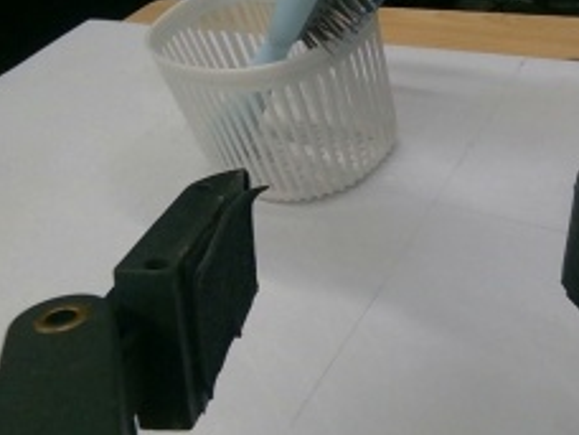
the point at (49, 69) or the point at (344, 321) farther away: The point at (49, 69).
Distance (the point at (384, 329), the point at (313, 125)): 4.2 in.
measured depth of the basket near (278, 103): 10.5 in.
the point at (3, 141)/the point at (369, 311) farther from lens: The point at (3, 141).
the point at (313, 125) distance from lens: 11.0 in.
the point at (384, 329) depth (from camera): 9.6 in.
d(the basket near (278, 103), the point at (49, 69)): 16.1 in.
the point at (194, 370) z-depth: 3.1 in.
